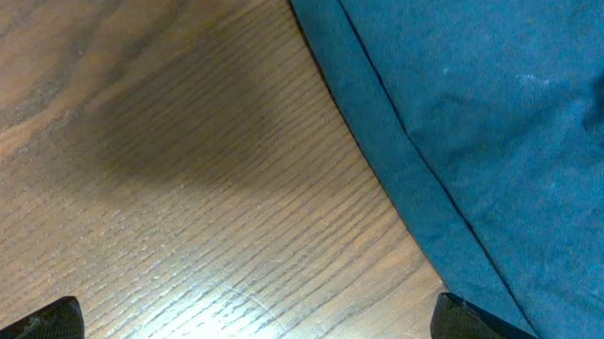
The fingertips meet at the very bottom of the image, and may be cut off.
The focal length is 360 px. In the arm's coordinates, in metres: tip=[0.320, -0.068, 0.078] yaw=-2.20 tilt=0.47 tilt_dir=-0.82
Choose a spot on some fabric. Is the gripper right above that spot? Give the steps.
Fabric: pixel (468, 79)
Where the gripper would land: (237, 268)
Offset right in the picture: about 0.116 m
Offset up in the picture: about 0.098 m
Picture right, in the arm's axes = (cos(yaw), sin(yaw)) = (cos(-2.20), sin(-2.20)) = (-0.589, -0.808)
Picture up, in the arm's axes = (-sin(yaw), cos(yaw)) = (0.808, -0.589)
Move = offset right * picture right + offset up * picture up = 0.116 * (-0.589, -0.808) + 0.098 * (0.808, -0.589) = (0.011, -0.151) m
Target = tip + move = (0.320, -0.068) + (0.011, -0.151) = (0.331, -0.219) m
Distance to move = sqrt(0.011^2 + (-0.151)^2) = 0.151 m
Lined up (within 0.02 m)? 0.151 >= 0.02, so no
